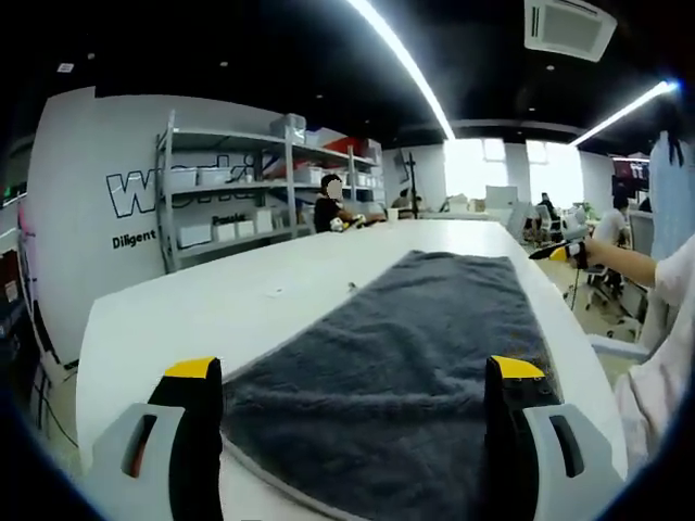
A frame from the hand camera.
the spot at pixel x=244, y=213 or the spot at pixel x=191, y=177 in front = The spot at pixel x=191, y=177.
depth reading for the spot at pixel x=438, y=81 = 274 centimeters.
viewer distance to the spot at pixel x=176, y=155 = 179 centimeters.
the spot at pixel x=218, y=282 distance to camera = 58 centimeters.
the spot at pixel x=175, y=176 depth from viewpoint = 162 centimeters.
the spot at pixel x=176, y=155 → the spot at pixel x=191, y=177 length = 46 centimeters.
